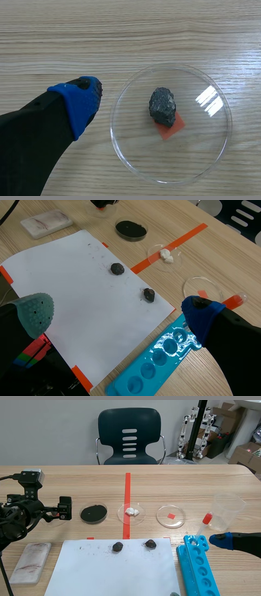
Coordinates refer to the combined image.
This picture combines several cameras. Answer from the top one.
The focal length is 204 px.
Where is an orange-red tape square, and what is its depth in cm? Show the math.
Position in the image: (175, 126)
Edge pixels: (158, 132), (182, 119)
Apparent span = sqrt((182 - 158)**2 + (132 - 119)**2) = 27 px
Real span ~ 2.2 cm
Depth = focal length * real span / apparent span = 204 * 2.2 / 27 = 16.6 cm
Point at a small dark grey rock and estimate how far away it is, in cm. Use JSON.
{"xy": [163, 106], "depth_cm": 15.1}
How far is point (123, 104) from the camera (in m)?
0.175
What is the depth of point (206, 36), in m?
0.195
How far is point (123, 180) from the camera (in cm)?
15.4
